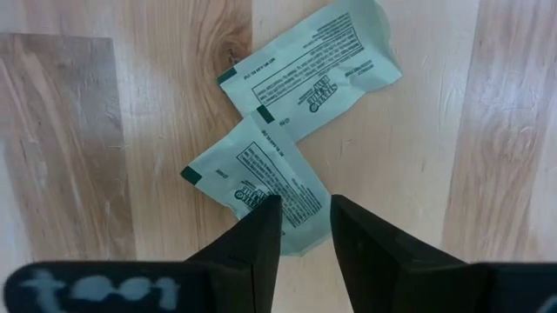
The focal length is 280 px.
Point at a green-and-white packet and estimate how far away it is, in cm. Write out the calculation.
Position in the image: (306, 76)
Opposite edges: (242, 115), (388, 26)
Size in the image = √((388 - 242)² + (115 - 26)²) = 171 px
True size ≈ 5.9 cm
Depth = focal length × true size / size in the image = 280 × 5.9 / 171 = 9.7 cm
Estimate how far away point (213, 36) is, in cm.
8.8
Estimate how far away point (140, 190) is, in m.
0.09
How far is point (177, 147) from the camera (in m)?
0.09
